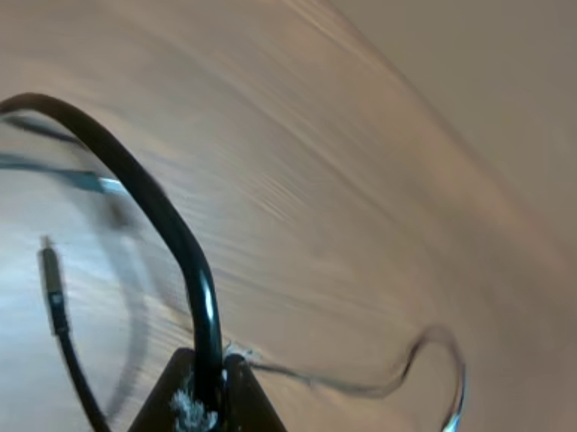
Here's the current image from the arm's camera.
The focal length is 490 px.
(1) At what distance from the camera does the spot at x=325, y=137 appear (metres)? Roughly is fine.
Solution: 0.54 metres
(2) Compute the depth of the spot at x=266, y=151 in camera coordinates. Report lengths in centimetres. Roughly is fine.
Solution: 49 centimetres
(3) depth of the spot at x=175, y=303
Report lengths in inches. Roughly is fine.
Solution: 16 inches
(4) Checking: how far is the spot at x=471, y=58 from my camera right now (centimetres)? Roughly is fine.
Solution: 59 centimetres
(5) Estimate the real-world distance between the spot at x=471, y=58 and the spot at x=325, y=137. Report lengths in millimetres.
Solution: 199 millimetres
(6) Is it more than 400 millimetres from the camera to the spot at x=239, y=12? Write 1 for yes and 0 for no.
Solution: 1
